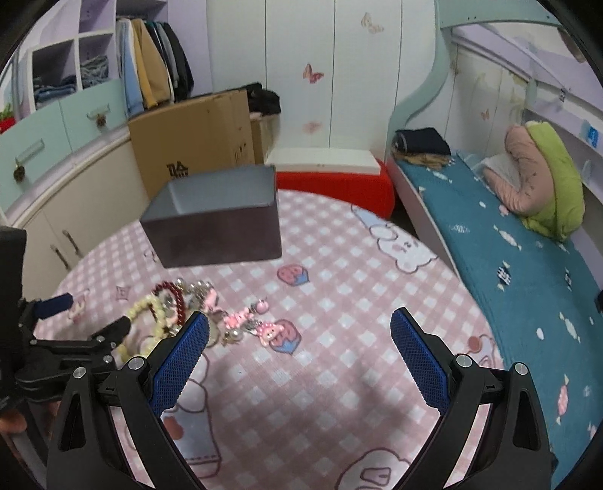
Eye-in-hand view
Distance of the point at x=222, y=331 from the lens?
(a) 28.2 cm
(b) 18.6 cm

b

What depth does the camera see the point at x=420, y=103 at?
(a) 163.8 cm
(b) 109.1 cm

b

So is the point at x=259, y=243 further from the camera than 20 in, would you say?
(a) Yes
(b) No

b

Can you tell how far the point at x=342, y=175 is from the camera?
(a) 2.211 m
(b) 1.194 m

b

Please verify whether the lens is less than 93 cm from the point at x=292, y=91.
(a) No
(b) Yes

a

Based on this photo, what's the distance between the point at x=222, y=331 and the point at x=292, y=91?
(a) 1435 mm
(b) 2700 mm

a

